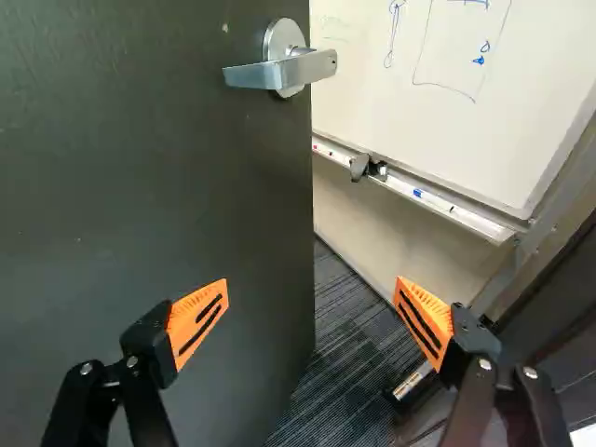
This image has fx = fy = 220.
What's the depth to pixel (324, 261)? Tell me briefly.
Roughly 135.7cm.
Depth ordering question: pixel (396, 318) in front of pixel (127, 309) relative to the camera? Yes or no?
No.
How much more distant from the viewpoint is the door seen at (159, 186) than pixel (94, 399)? Tell me briefly.
About 10.4cm further away.
Report the depth value at pixel (341, 376). Tell me briefly.
87.1cm from the camera.
please estimate depth for pixel (461, 376)
Answer in a sentence.
It's 10.5cm away.
Could you estimate how far pixel (314, 74) is from the camera? Tell me briefly.
Close to 24.1cm.
how far away is pixel (396, 318) from the door seen at (159, 186)
Answer in a sentence.
I get 112.2cm.
